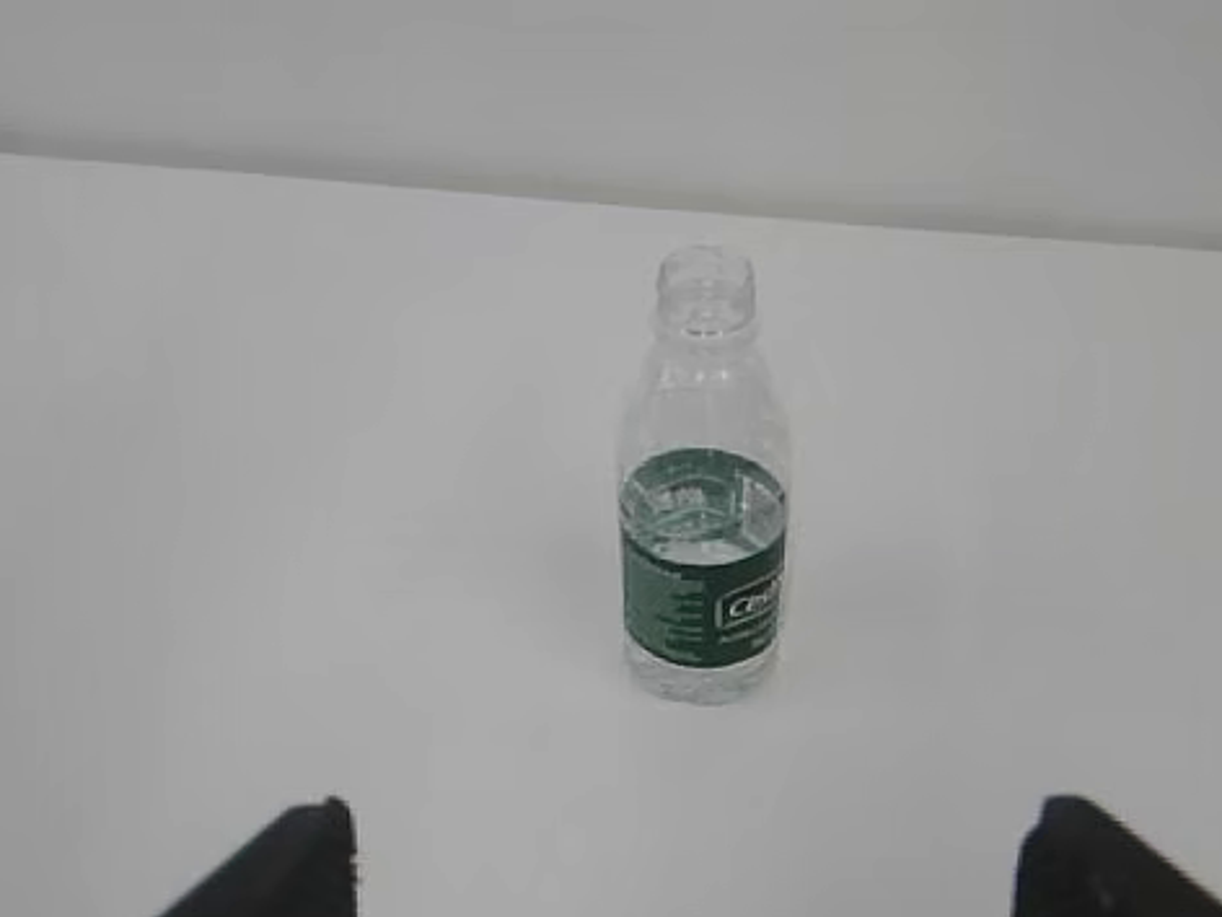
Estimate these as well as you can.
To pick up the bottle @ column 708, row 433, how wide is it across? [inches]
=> Approximately 2.2 in.
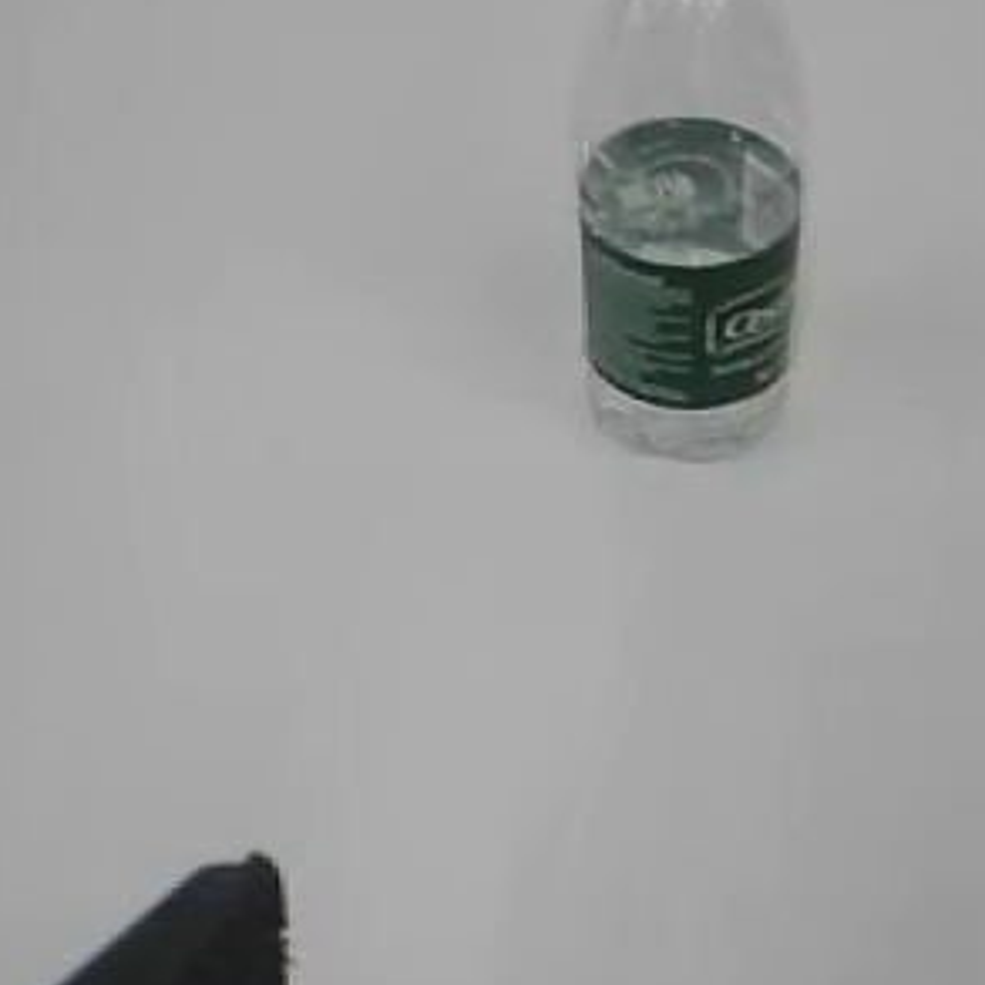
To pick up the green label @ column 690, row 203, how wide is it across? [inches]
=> Approximately 2.1 in.
